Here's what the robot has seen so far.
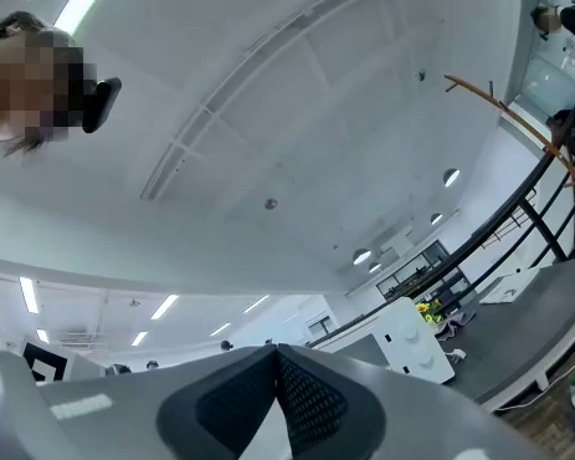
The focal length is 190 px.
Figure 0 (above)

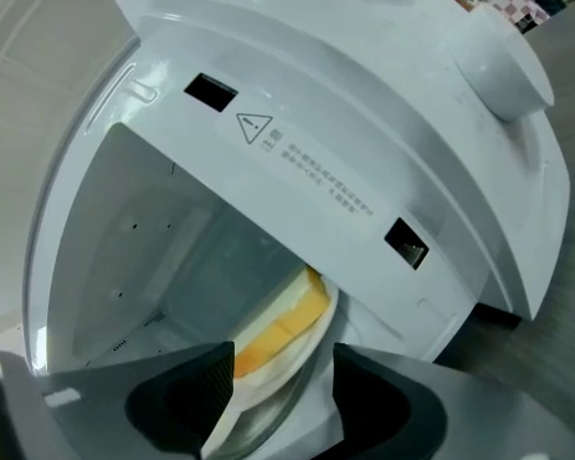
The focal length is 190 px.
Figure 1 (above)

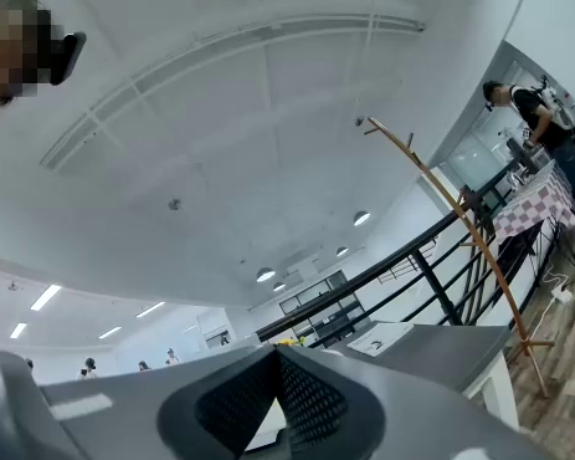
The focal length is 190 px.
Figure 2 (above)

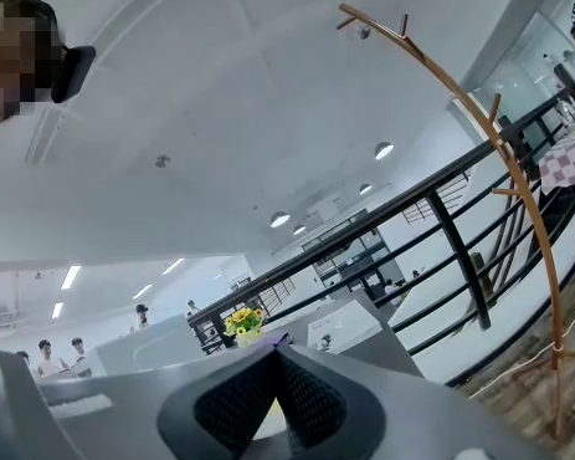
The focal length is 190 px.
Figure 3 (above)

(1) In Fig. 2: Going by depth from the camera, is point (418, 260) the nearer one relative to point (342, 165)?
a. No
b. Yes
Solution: b.
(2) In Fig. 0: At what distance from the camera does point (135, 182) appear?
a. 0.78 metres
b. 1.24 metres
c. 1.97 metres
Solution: c.
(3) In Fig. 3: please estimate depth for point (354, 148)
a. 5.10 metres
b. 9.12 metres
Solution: a.
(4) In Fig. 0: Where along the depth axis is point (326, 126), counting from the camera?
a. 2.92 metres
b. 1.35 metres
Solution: a.
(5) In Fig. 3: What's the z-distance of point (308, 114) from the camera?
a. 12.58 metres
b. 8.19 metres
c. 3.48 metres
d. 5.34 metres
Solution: c.
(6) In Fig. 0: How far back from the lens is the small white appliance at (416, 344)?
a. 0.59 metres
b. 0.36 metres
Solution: b.
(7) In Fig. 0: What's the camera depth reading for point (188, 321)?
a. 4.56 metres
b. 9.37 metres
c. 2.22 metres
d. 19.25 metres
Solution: a.
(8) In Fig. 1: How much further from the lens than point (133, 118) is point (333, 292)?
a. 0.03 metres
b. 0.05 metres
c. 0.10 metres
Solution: b.
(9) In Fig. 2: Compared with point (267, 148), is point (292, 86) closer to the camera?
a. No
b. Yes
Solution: b.
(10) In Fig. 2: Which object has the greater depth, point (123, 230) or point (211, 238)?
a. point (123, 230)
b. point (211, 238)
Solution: b.
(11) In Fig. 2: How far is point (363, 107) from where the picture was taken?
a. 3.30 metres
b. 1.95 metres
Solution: a.
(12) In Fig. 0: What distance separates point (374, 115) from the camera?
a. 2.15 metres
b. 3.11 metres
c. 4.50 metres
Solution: b.
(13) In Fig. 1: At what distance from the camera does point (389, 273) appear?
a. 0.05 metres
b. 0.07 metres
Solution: b.
